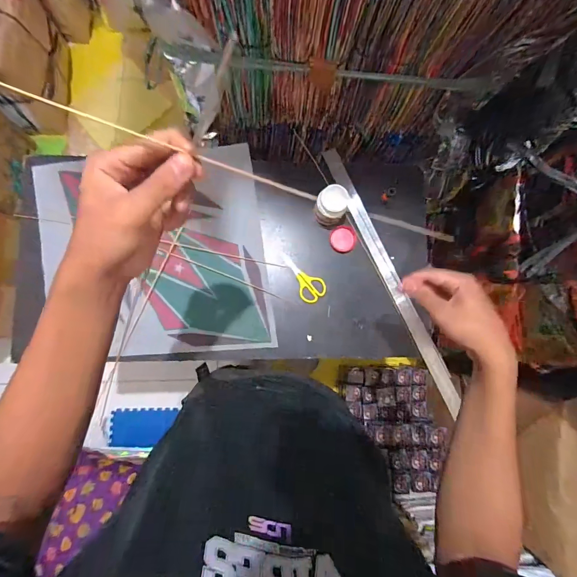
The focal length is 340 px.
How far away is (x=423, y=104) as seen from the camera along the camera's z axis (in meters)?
0.651

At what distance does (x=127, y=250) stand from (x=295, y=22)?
43.4cm

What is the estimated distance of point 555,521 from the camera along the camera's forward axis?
2.390ft

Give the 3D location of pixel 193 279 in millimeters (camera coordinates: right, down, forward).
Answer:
(-185, -17, 658)

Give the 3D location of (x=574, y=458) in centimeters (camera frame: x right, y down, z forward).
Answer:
(60.1, 35.8, 70.4)

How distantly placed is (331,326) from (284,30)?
501 millimetres

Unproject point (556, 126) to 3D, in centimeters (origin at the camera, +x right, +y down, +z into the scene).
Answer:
(53.4, -32.3, 66.0)

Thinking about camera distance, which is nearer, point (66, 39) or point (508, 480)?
point (508, 480)

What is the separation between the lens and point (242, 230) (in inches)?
26.49

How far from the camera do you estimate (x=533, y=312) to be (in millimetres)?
620

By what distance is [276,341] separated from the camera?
2.159ft

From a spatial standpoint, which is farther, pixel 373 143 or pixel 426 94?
pixel 373 143

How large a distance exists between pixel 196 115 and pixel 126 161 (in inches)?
19.73

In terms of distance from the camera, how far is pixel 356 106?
67.5 cm

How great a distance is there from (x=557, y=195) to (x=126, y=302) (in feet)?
2.583

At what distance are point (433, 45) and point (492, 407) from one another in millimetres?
534

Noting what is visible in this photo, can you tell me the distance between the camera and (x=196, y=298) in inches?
25.70

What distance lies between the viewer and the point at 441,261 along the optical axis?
0.932 metres

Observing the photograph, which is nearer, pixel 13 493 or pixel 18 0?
pixel 13 493

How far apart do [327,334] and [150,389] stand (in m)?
0.987

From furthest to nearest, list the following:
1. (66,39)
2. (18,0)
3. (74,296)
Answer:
(66,39), (18,0), (74,296)

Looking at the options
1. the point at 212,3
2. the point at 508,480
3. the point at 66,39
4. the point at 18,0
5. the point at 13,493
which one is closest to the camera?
the point at 13,493

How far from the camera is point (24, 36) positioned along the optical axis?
112.4 cm
